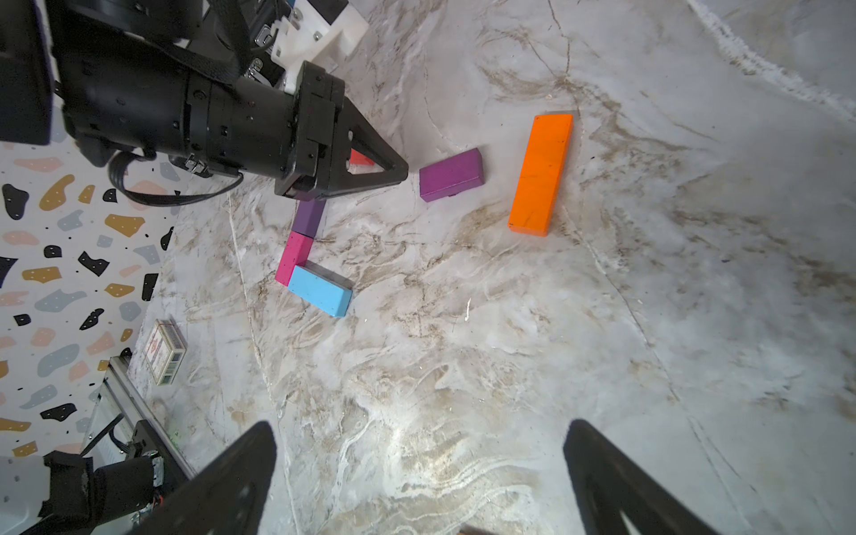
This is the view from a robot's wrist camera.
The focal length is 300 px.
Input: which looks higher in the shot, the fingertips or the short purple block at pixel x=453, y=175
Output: The short purple block at pixel x=453, y=175.
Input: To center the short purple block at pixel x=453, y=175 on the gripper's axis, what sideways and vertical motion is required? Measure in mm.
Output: Right 26 mm, up 35 mm.
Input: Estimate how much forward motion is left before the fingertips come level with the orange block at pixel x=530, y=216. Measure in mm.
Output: 158 mm.
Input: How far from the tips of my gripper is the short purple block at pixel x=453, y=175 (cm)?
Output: 21.7 cm.
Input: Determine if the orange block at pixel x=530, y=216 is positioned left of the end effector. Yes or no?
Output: No.
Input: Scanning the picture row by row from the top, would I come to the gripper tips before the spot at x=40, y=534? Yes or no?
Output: Yes.
